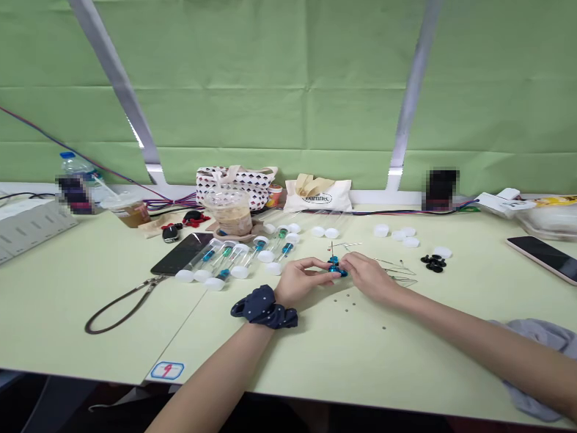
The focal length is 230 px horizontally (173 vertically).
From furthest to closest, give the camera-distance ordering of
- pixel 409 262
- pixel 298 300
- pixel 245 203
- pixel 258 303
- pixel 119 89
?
pixel 119 89, pixel 245 203, pixel 409 262, pixel 298 300, pixel 258 303

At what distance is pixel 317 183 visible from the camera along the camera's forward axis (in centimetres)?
66.4

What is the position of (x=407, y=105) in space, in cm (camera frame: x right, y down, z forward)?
(31.1, -38.2, 56.3)

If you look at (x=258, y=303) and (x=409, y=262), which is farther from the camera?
(x=409, y=262)

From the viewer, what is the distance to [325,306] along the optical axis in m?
0.40

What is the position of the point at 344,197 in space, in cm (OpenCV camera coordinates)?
(16.9, -7.4, 67.5)

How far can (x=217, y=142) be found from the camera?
0.71 meters

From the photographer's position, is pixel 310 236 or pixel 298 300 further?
pixel 310 236

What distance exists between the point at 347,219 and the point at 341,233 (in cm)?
7.9

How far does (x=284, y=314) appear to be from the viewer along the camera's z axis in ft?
1.13

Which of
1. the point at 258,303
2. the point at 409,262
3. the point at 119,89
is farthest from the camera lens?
the point at 119,89

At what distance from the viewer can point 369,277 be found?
36.0 centimetres

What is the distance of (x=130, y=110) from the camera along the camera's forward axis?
2.373ft

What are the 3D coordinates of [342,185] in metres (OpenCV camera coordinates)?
(0.163, -0.121, 0.673)

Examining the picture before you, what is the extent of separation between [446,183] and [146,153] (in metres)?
0.94

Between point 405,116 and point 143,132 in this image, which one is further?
point 143,132

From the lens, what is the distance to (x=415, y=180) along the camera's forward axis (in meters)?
0.64

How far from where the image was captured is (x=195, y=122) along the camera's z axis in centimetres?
67.3

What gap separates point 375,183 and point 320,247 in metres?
0.31

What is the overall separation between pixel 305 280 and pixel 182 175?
0.60 m

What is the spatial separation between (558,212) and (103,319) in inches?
38.90

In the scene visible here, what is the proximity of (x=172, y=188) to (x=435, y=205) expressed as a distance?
85.0 centimetres

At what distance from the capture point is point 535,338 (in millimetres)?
297
